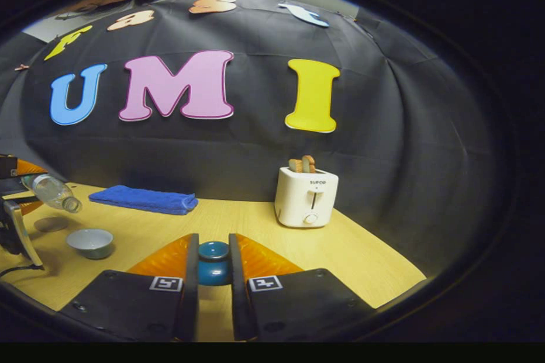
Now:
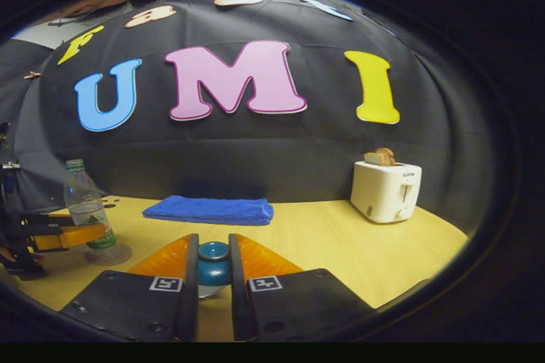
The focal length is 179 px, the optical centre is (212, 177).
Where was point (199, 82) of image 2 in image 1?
[145, 88]
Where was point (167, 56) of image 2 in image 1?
[127, 63]
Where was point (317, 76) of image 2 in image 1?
[255, 83]
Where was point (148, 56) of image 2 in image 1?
[113, 62]
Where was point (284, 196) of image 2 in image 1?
[213, 193]
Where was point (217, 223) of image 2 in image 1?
[143, 209]
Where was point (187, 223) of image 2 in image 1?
[121, 208]
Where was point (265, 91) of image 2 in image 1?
[198, 98]
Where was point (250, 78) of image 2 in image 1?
[187, 86]
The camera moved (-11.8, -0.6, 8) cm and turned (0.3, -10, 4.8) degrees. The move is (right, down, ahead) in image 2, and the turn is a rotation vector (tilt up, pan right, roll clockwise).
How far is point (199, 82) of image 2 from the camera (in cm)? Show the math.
Same point in image 1: (145, 88)
Lens distortion: too large to triangulate
Estimated depth ~ 41.5 cm
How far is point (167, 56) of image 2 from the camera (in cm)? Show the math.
Same point in image 1: (127, 63)
Lens distortion: too large to triangulate
Estimated depth ~ 39.4 cm
